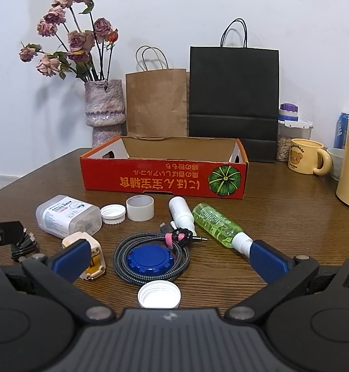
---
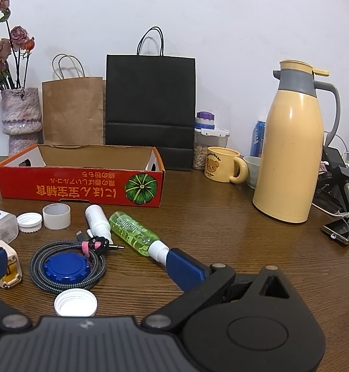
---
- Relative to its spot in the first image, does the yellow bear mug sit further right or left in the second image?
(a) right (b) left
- b
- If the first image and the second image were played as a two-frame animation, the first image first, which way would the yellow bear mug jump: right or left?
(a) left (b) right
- a
